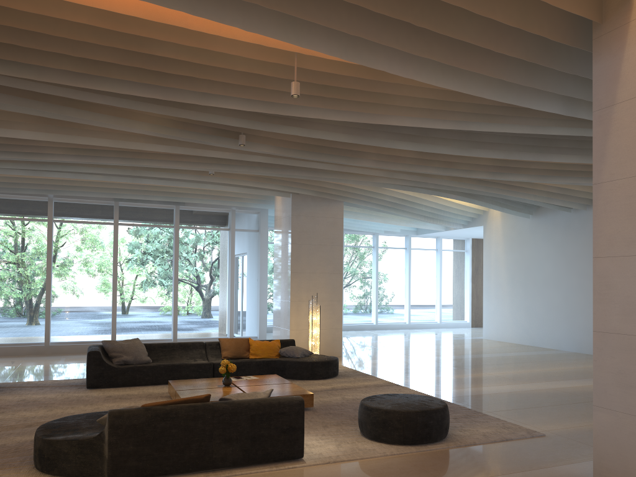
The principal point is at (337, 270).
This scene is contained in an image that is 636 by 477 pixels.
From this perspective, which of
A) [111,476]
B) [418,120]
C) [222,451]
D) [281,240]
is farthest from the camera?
[281,240]

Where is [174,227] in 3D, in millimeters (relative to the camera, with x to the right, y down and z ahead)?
(-3956, -1040, 13430)

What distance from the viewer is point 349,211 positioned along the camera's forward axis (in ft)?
50.7

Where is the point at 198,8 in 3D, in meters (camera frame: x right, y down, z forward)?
(-0.98, -1.85, 3.88)

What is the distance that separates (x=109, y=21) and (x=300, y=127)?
8.58ft

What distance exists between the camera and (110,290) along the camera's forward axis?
13.0 meters

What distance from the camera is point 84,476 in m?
4.49

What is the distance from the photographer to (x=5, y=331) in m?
12.1

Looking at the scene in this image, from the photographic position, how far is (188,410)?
4.62 metres

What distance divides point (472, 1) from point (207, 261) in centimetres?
1073

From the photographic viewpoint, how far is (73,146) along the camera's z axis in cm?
840

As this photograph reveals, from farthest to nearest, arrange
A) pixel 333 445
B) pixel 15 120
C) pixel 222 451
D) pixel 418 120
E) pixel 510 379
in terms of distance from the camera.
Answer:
pixel 510 379, pixel 15 120, pixel 418 120, pixel 333 445, pixel 222 451

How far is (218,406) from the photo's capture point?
4730mm

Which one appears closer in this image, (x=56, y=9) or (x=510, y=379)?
(x=56, y=9)

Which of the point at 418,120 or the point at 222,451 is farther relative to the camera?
the point at 418,120

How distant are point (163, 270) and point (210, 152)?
6.05 meters

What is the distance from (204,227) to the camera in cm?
1382

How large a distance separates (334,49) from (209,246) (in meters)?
10.0

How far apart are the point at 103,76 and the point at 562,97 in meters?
4.79

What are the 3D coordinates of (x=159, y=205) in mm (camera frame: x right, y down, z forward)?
(-4314, -1578, 13366)

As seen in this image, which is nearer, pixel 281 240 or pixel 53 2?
pixel 53 2

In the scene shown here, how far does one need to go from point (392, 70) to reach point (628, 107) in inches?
77.1

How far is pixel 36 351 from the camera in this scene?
39.9ft
